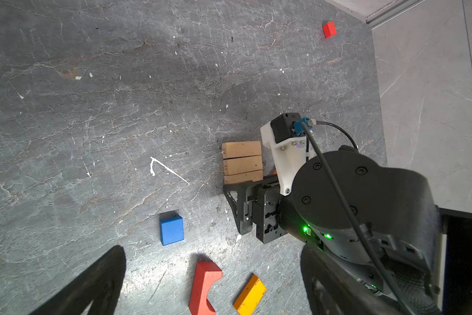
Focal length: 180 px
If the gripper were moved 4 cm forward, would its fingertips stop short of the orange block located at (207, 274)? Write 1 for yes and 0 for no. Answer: 1
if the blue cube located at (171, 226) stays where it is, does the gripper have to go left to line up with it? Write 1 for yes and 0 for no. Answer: 1
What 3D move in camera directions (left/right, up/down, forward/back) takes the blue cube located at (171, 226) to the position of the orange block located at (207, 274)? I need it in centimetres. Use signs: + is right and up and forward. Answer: [4.9, -6.5, 0.4]
